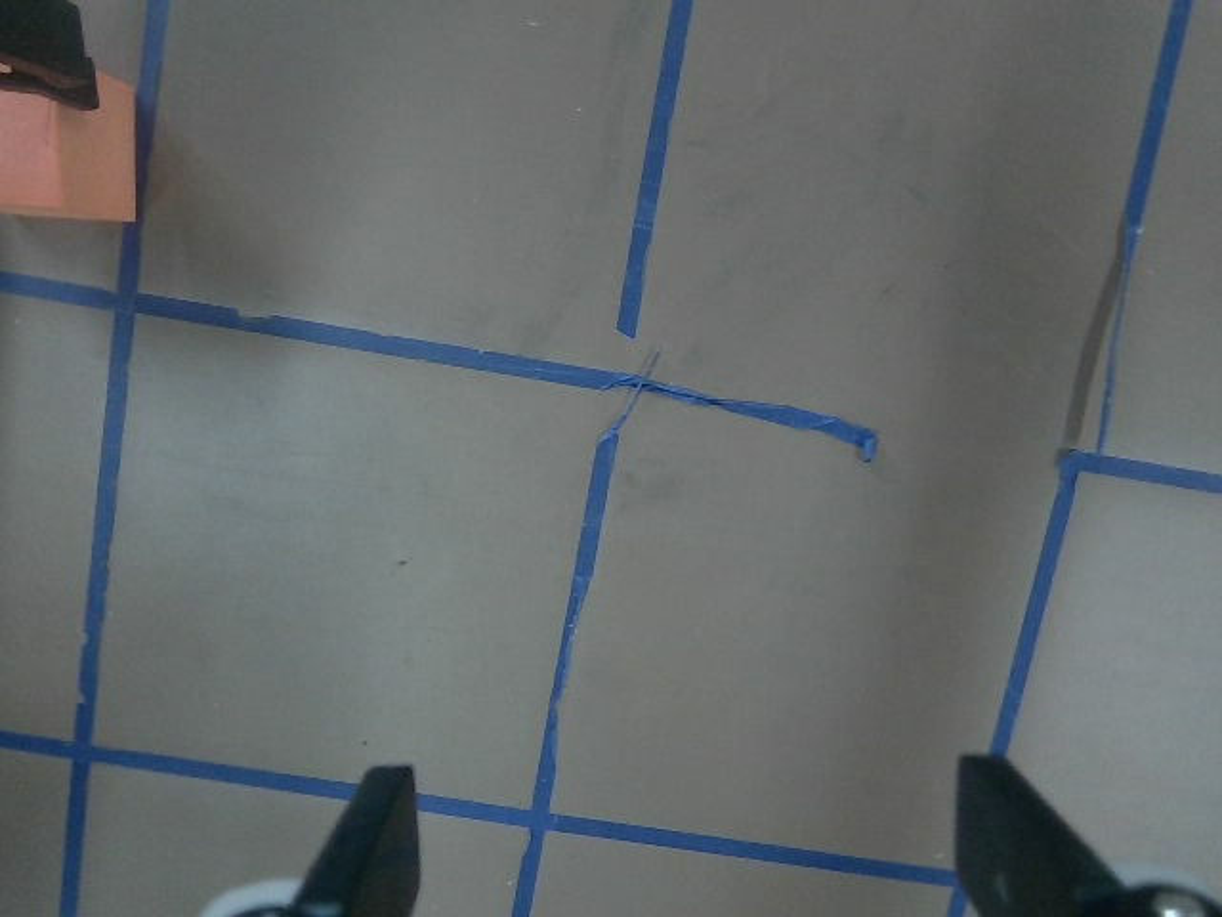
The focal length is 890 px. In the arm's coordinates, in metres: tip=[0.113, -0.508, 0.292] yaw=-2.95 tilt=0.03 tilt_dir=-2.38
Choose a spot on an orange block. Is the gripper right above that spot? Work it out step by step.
Orange block: at (65, 157)
Spot straight below the gripper: (628, 524)
Offset right in the image ≈ -0.236 m
Offset up in the image ≈ 0.172 m
Image right, in the arm's axes = (cos(yaw), sin(yaw)) = (cos(-2.95), sin(-2.95)) = (-0.982, -0.190)
Image up, in the arm's axes = (-sin(yaw), cos(yaw)) = (0.190, -0.982)
Move = offset right · image right + offset up · image up = -0.236 · (-0.982, -0.190) + 0.172 · (0.190, -0.982) = (0.264, -0.124) m
Target = tip + move = (0.113, -0.508) + (0.264, -0.124) = (0.377, -0.632) m
Distance to move = √(0.264² + (-0.124)²) = 0.292 m
Lined up (within 0.02 m)? 0.292 ≥ 0.02, so no
